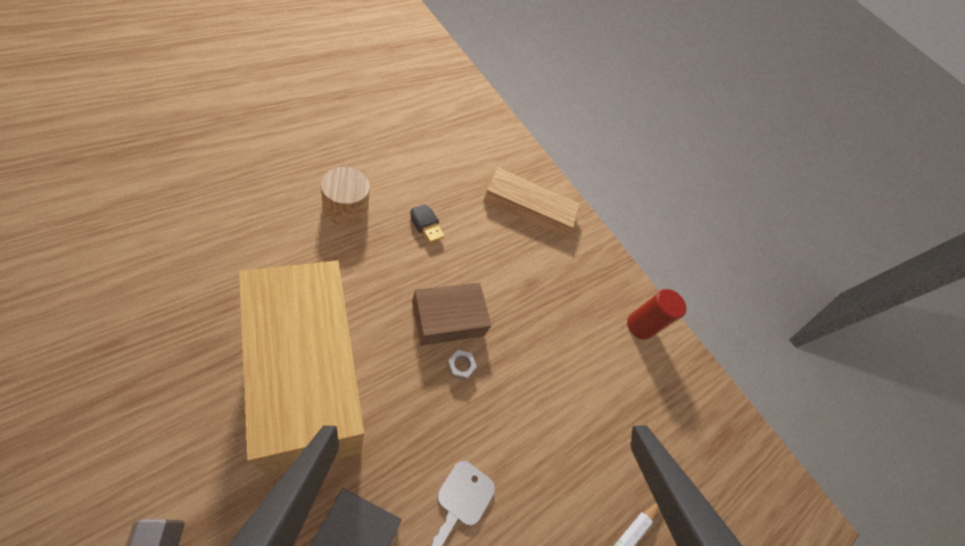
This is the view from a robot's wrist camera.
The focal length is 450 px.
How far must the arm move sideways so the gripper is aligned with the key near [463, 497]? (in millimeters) 11 mm to the left
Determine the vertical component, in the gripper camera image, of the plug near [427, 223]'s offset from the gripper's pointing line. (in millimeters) 46 mm up
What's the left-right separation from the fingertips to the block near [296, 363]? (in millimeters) 87 mm to the left
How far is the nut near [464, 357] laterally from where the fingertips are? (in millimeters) 13 mm to the left
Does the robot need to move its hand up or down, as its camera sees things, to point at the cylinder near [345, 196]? up
